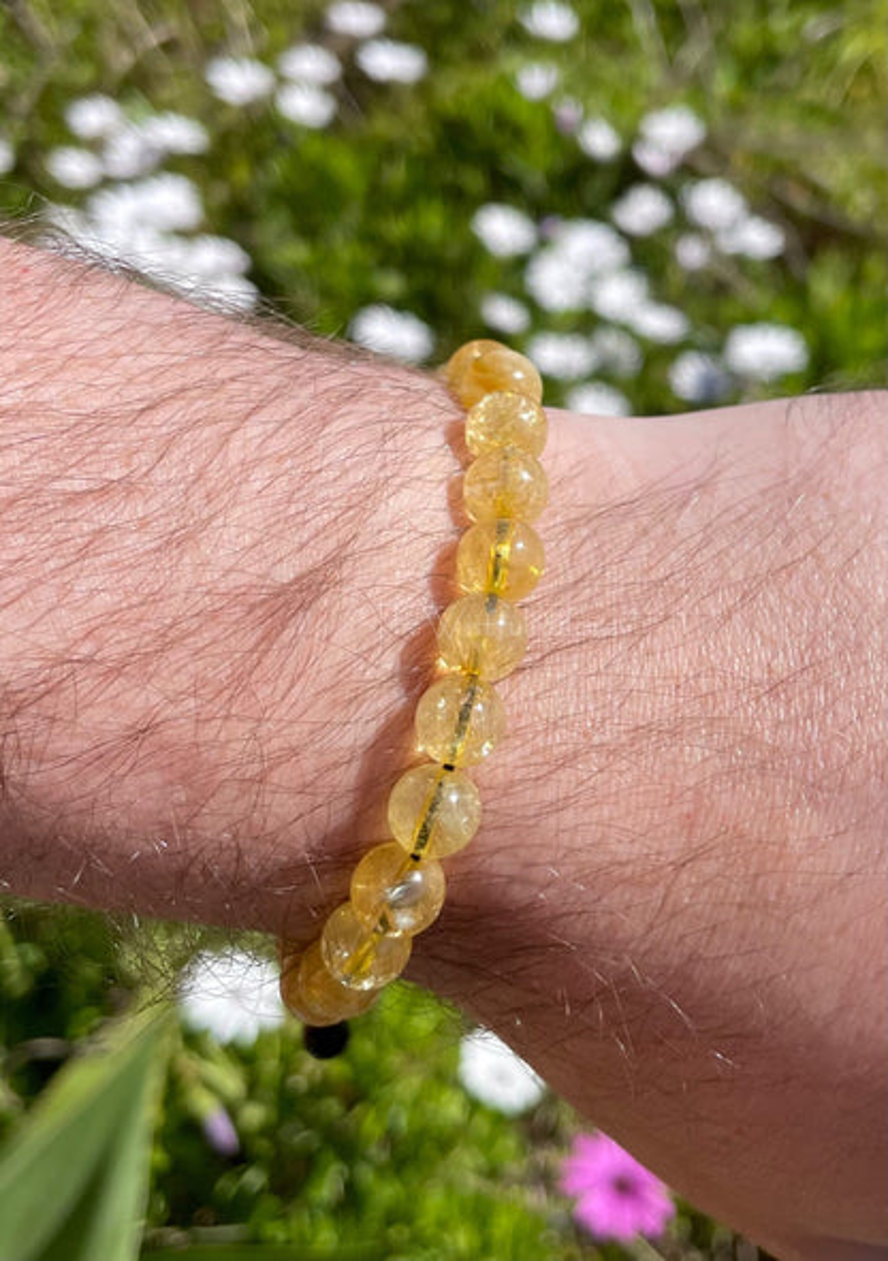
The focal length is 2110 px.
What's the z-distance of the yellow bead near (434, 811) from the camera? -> roughly 18.4 cm
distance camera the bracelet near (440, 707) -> roughly 18.6 cm
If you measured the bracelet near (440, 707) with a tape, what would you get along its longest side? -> roughly 6.3 cm
